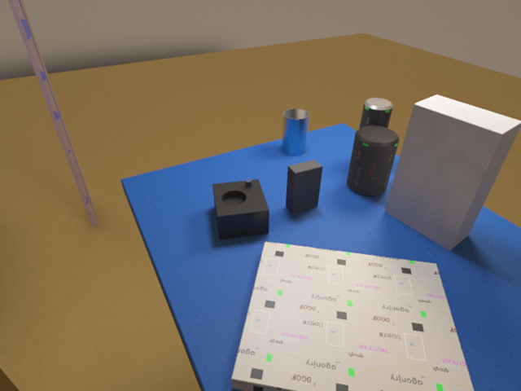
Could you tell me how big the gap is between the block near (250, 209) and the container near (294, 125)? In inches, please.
7 inches
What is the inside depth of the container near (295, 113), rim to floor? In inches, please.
3 inches
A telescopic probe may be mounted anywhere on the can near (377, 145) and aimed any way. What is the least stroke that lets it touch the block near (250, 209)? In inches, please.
7 inches
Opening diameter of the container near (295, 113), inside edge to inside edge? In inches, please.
2 inches
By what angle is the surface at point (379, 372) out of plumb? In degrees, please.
90 deg
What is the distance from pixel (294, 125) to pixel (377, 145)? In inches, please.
8 inches
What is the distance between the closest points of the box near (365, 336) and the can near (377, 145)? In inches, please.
7 inches
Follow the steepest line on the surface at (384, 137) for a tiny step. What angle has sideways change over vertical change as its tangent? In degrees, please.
90 deg
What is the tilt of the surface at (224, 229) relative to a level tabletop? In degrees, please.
90 deg
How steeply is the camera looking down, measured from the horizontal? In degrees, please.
36 deg
